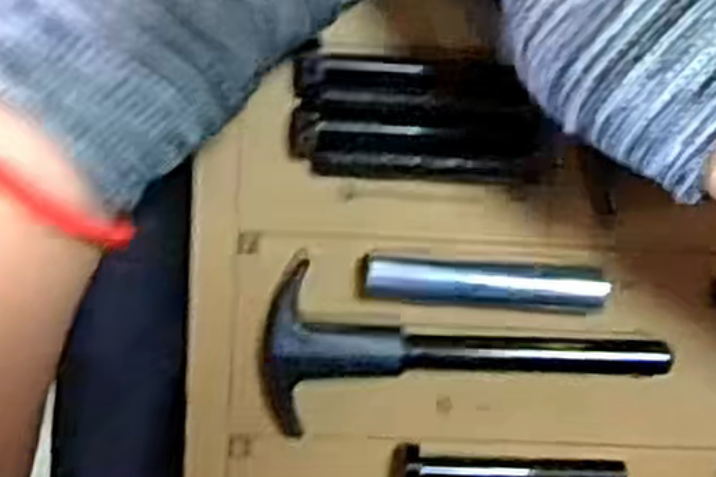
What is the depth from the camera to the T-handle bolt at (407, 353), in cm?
33.2
